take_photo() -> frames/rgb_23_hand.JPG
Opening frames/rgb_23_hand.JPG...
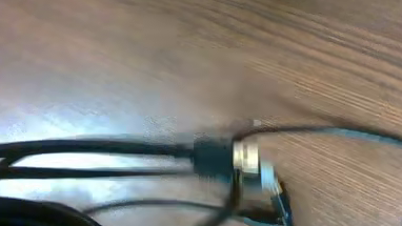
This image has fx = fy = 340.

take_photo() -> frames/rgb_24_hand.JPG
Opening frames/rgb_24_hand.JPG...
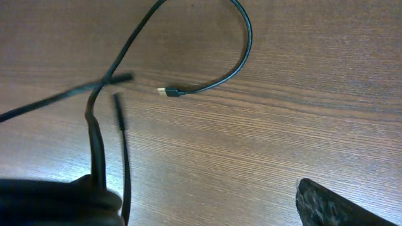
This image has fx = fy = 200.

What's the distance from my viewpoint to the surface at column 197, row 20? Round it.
30 centimetres
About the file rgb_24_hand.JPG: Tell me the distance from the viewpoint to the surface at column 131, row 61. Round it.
33 centimetres
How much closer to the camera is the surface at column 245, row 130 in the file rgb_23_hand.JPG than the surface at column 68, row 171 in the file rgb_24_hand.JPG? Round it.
5 centimetres
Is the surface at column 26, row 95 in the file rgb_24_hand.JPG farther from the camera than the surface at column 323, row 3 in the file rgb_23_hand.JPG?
yes
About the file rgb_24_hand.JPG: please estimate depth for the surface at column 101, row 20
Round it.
35 centimetres
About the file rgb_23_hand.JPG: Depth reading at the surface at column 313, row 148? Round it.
27 centimetres
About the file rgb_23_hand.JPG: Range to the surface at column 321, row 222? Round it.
26 centimetres
